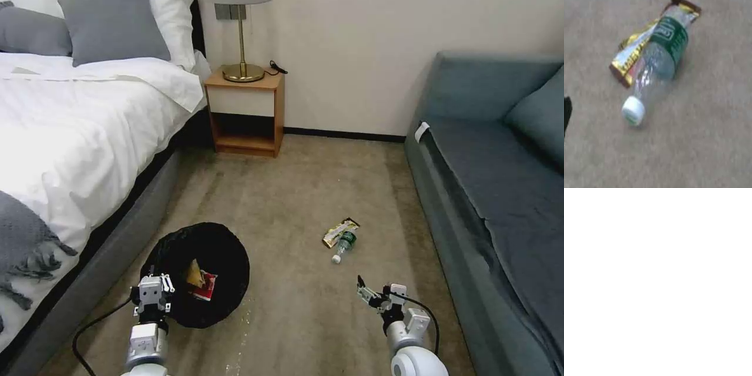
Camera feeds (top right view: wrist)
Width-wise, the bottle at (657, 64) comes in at 0.06 meters.
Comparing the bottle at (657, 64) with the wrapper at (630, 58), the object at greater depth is the wrapper.
